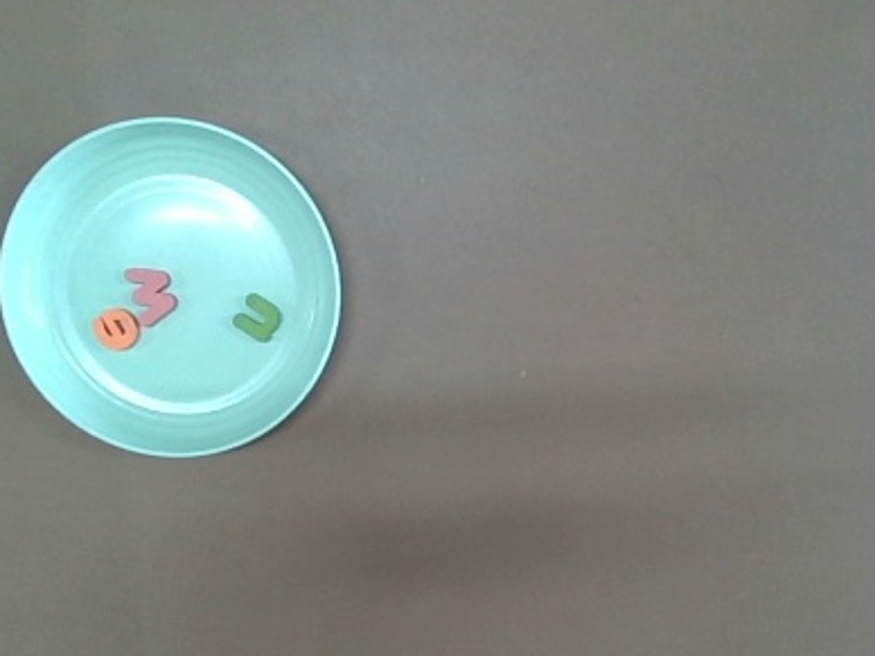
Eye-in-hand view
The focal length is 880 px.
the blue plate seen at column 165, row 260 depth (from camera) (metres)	0.53
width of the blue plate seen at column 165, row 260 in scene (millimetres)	197
